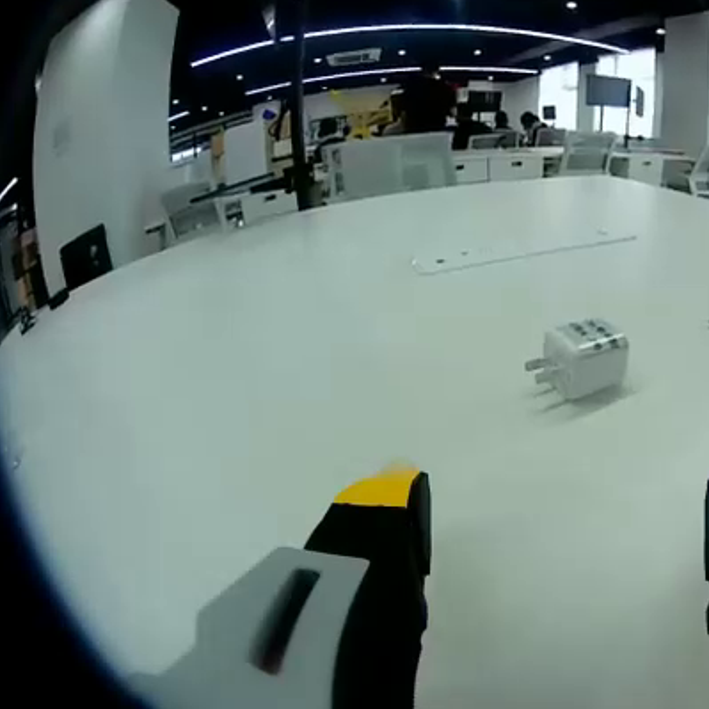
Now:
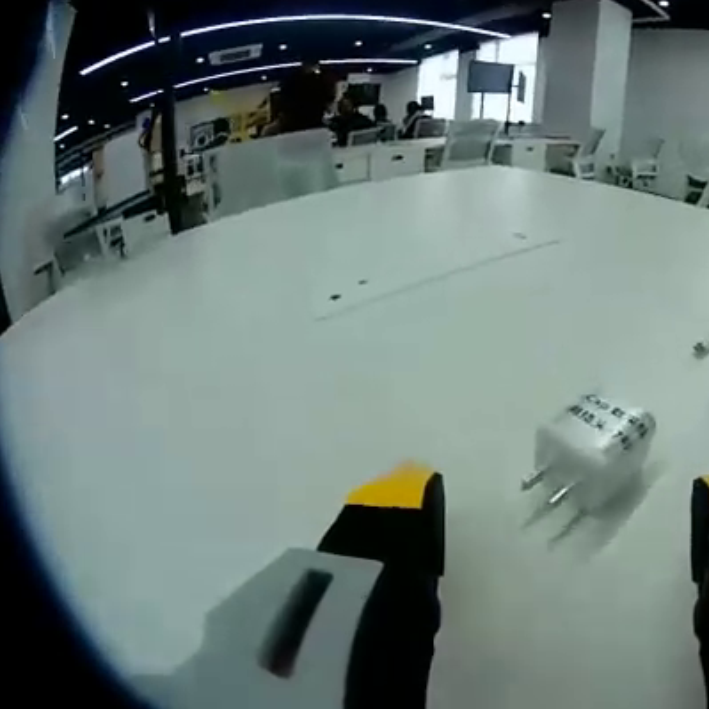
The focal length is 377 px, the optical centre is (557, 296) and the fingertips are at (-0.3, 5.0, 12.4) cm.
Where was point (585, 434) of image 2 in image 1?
[575, 340]
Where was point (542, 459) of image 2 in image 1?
[545, 356]
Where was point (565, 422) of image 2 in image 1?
[566, 331]
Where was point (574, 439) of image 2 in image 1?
[566, 341]
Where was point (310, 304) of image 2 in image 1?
[414, 266]
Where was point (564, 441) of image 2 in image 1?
[558, 342]
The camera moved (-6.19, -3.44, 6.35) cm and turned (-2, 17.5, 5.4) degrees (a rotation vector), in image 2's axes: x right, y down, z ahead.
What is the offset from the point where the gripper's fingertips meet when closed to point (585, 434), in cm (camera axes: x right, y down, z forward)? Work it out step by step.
Match in image 1: (575, 340)
Lens distortion: small
With the camera's turn undone = (575, 340) rotated by (2, -17.5, -5.4) degrees = (462, 331)
Shift in x = 462 - 585 = -123 px
Pixels from centre = 462 - 557 = -95 px
Depth = (focal length * move right - pixels from centre * move ahead) / shift = (377 * (-6.19) - (-95) * 6.35) / (-123) = (-2333.63 - (-603.25)) / (-123) = -1730.38 / (-123) = 14.1 cm
Right of the camera: about 1.1 cm
Down from the camera: about 5.4 cm
Offset = (right, down, depth) - fingertips = (1.1, 5.4, 14.1) - (-0.3, 5.0, 12.4) = (1.4, 0.4, 1.7) cm
Between the fingers? no
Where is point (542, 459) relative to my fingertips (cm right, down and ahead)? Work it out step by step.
Match in image 1: (545, 356)
Lens distortion: small
With the camera's turn undone = (545, 356) rotated by (2, -17.5, -5.4) degrees = (431, 352)
Shift in x = 431 - 542 = -111 px
Pixels from centre = 431 - 557 = -126 px
Depth = (focal length * move right - pixels from centre * move ahead) / shift = (377 * (-6.19) - (-126) * 6.35) / (-111) = (-2333.63 - (-800.1)) / (-111) = -1533.53 / (-111) = 13.8 cm
Right of the camera: about -0.6 cm
Down from the camera: about 6.4 cm
Offset = (right, down, depth) - fingertips = (-0.6, 6.4, 13.8) - (-0.3, 5.0, 12.4) = (-0.3, 1.4, 1.4) cm
Between the fingers? maybe
